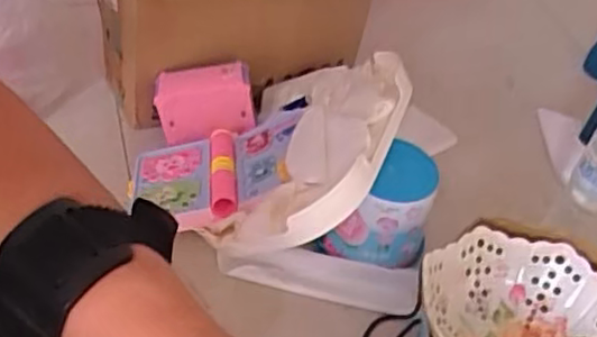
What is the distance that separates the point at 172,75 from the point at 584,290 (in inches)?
21.65

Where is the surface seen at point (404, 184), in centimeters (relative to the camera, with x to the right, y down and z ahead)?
(11.9, 2.0, 87.3)

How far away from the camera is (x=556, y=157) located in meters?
1.133

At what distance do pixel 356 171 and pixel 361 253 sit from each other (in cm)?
13.6

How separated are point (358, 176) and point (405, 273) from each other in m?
0.164

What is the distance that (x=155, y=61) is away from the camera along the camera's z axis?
981 mm

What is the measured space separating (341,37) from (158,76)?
0.249 m

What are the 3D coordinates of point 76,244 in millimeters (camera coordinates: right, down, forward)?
(-74, 25, 242)

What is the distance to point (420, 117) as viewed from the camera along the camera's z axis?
111.6 cm

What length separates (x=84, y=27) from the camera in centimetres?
128.4

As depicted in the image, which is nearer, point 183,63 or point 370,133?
point 370,133

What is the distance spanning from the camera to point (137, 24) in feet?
3.140

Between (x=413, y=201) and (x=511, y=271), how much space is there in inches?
5.18

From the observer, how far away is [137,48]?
38.68 inches

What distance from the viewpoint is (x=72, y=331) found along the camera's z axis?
23.5cm

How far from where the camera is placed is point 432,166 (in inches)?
35.10

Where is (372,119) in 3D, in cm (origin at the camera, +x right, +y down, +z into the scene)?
(8.3, -5.6, 88.8)

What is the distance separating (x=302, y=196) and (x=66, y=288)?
0.578 metres

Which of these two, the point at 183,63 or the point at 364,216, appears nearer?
the point at 364,216

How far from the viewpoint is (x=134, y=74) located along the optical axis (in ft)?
3.334
